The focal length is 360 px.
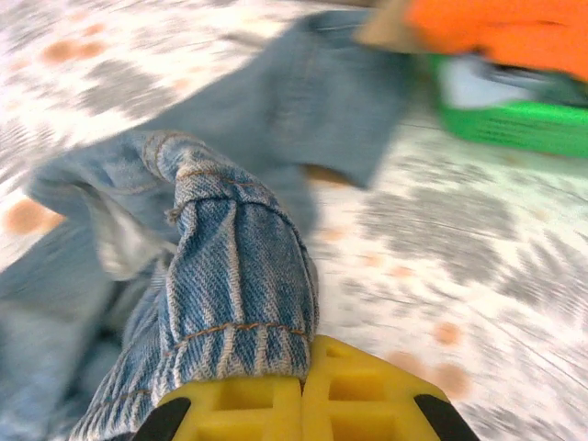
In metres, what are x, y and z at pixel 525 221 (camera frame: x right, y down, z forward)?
(0.232, 0.002, 0.360)

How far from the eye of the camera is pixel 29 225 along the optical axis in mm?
369

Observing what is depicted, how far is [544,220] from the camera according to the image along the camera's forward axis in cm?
36.1

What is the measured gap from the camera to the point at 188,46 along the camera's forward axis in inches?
18.40

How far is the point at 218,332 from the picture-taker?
0.071 m

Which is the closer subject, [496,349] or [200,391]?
[200,391]

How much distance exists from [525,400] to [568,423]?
0.033 m

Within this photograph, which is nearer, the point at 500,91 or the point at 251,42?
the point at 500,91

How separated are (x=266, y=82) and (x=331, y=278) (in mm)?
210

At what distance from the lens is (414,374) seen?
0.307 m

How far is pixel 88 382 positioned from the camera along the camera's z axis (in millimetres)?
267

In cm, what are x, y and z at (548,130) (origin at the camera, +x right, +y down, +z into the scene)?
(23.6, -8.4, 33.2)

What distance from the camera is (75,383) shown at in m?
0.262

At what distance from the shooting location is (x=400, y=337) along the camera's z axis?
0.319m

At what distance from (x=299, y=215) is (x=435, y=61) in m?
0.190

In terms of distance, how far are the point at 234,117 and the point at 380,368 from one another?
33.9 centimetres

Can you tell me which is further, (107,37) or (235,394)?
(107,37)
